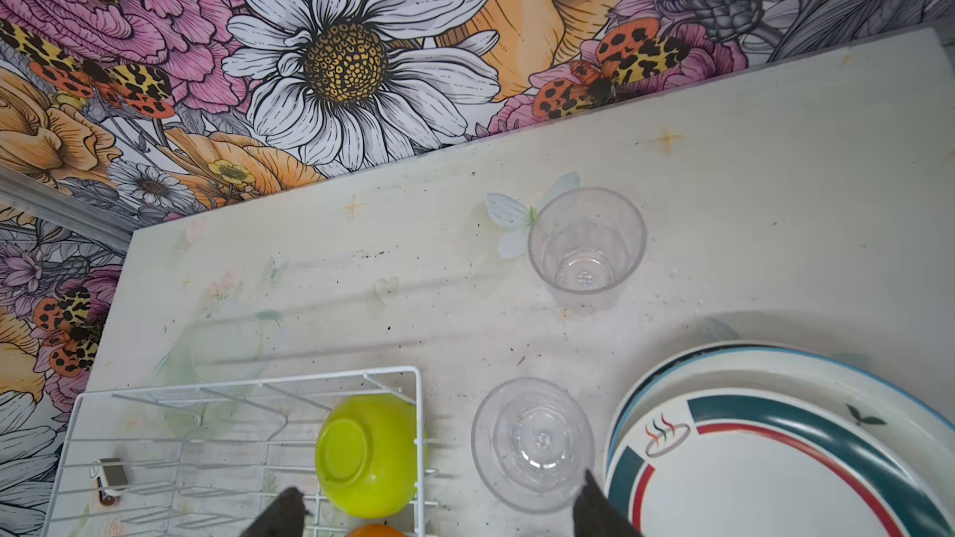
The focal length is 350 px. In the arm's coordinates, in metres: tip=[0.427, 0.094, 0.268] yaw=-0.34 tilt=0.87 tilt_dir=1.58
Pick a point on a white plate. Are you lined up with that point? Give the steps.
White plate: pixel (777, 505)
Where the gripper would land if it went straight down: (544, 456)
Offset right in the image ~ 0.149 m
Offset up in the image ~ -0.025 m
Image right, in the arm's axes = (cos(yaw), sin(yaw)) = (cos(-0.34), sin(-0.34)) = (0.943, -0.333)
Image up, in the arm's axes = (-sin(yaw), cos(yaw)) = (0.333, 0.943)
Move = offset right * image right + offset up * image up = 0.149 * (0.943, -0.333) + (-0.025) * (0.333, 0.943) = (0.132, -0.073) m
Target = tip + move = (0.427, 0.094) + (0.132, -0.073) = (0.559, 0.021) m
Length of the move = sqrt(0.132**2 + (-0.073)**2) = 0.151 m
Lined up (within 0.02 m)? 0.151 >= 0.02, so no
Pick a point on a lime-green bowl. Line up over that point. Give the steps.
Lime-green bowl: pixel (365, 452)
Where the gripper would land if it went straight down: (544, 456)
Offset right in the image ~ -0.135 m
Offset up in the image ~ 0.005 m
Image right, in the arm's axes = (cos(yaw), sin(yaw)) = (cos(-0.34), sin(-0.34)) = (0.943, -0.333)
Image up, in the arm's axes = (-sin(yaw), cos(yaw)) = (0.333, 0.943)
Move = offset right * image right + offset up * image up = -0.135 * (0.943, -0.333) + 0.005 * (0.333, 0.943) = (-0.126, 0.050) m
Target = tip + move = (0.427, 0.094) + (-0.126, 0.050) = (0.301, 0.144) m
Length of the move = sqrt((-0.126)**2 + 0.050**2) = 0.136 m
Lined up before moving (within 0.02 m)? 0.136 >= 0.02, so no
